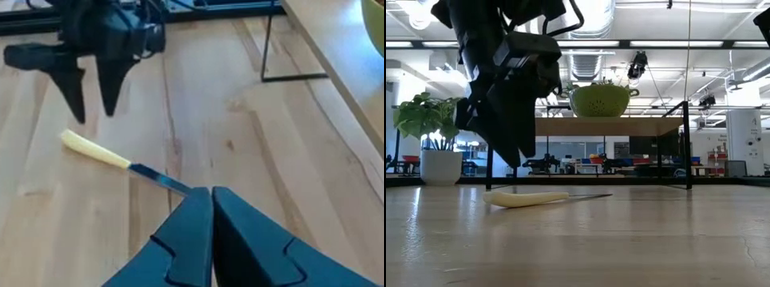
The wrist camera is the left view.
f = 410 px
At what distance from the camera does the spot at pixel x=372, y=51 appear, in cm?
40.0
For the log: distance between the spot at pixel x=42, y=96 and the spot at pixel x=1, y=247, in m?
0.269
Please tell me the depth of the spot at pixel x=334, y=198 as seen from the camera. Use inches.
17.7
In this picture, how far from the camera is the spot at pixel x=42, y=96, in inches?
23.9
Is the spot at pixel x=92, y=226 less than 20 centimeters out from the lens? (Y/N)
N
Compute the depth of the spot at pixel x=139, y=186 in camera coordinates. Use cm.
46.7
